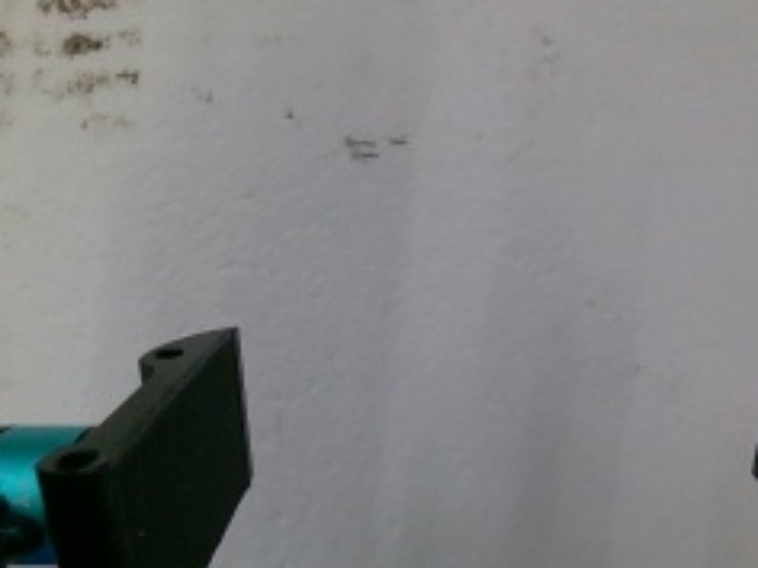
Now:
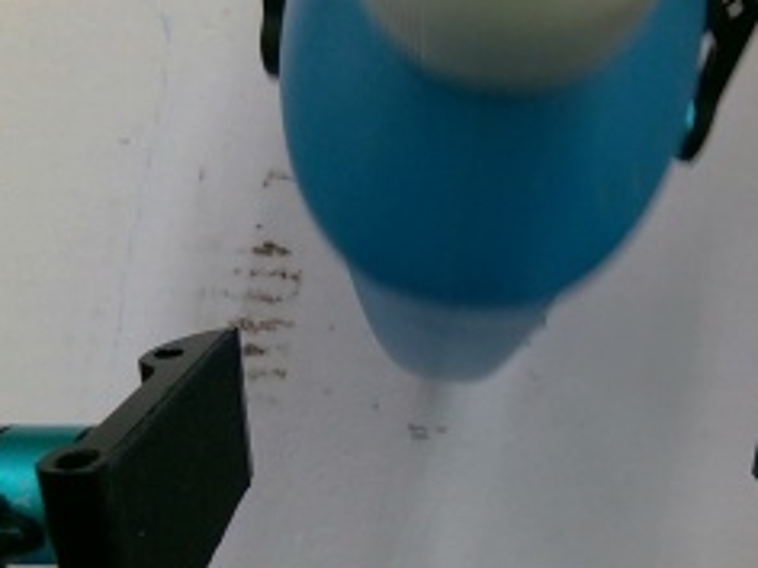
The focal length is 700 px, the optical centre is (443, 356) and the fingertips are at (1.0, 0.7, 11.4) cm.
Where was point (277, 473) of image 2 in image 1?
[143, 235]
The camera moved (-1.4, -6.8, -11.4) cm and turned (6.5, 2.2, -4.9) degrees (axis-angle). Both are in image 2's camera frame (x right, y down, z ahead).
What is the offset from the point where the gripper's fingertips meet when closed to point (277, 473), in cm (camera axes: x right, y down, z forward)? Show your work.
Match in image 1: (143, 235)
Lens distortion: small
With the camera's turn undone = (143, 235) rotated by (-6.5, -2.2, 4.9) degrees = (124, 288)
Parallax in y = 288 - 473 = -185 px
Pixels from centre = 288 - 356 = -68 px
Depth = (focal length · move down - pixels from centre · move ahead) / parallax = (700 · (-6.8) - (-68) · (-11.4)) / (-185) = (-4760 - 775.2) / (-185) = -5535.2 / (-185) = 29.9 cm
Right of the camera = (x - centre x) · depth / focal length = (277 - 443) · 29.9 / 700 = -7.1 cm
Down from the camera = (y - centre y) · depth / focal length = (473 - 356) · 29.9 / 700 = 5.0 cm
Offset = (right, down, depth) - fingertips = (-7.1, 5.0, 29.9) - (1.0, 0.7, 11.4) = (-8.1, 4.3, 18.5) cm
Between the fingers? no
